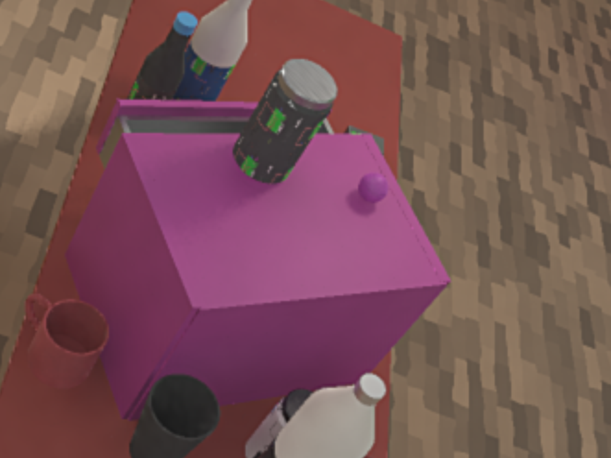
What depth does the camera see the jar at 285,120 at? Tell me briefly.
The depth at the jar at 285,120 is 1.31 m.
Tell me the distance from the viewpoint to the mug at 69,333. Use a full sentence.
The mug at 69,333 appears at a camera distance of 1.41 m.
Is the surface at 119,348 further away from the camera than the surface at 347,132? Answer yes or no.
no
the cup at 178,414 further than 1 m from cam
Answer yes or no.
yes
Say whether the surface at 181,431 is located less than 1 m from the camera that shot this. Answer yes or no.
no
Would you say the surface at 272,144 sits under 1.8 m away from the camera? Answer yes or no.
yes
